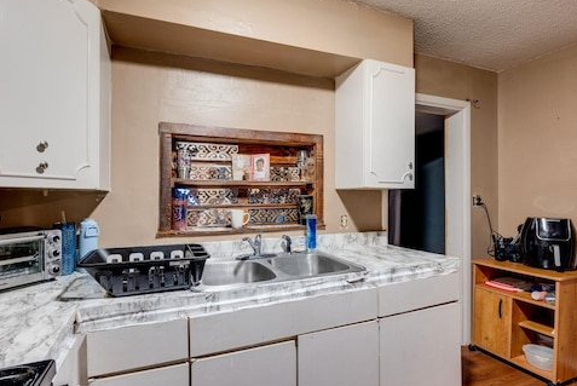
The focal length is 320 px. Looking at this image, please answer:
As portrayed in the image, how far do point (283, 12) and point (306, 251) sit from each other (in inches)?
52.9

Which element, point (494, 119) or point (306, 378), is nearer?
point (306, 378)

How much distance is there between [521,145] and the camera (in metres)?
2.78

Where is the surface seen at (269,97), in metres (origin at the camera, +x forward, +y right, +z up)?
(2.03, -0.12, 0.60)

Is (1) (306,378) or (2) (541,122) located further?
(2) (541,122)

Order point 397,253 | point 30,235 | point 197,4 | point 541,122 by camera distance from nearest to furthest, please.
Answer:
1. point 30,235
2. point 197,4
3. point 397,253
4. point 541,122

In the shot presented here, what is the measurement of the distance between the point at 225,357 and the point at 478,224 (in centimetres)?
253

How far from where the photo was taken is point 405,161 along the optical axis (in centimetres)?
207

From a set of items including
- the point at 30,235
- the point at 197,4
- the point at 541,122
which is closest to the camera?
the point at 30,235

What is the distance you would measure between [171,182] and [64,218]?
0.53 meters

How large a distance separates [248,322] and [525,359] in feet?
7.65

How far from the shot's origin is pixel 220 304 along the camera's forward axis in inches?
47.8

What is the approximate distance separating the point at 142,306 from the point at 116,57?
1.30 m

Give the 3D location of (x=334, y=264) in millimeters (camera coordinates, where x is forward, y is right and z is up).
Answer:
(1769, 252, -397)

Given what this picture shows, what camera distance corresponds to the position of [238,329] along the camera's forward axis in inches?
48.4

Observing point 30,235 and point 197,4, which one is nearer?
point 30,235

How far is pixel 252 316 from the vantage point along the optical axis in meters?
1.26

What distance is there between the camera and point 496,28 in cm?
224

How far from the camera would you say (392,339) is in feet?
5.10

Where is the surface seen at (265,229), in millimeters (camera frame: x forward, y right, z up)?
(1977, -145, -228)

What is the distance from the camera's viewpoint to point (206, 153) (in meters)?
1.91

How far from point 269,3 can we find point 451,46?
1592 mm

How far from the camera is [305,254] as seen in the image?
1895 millimetres
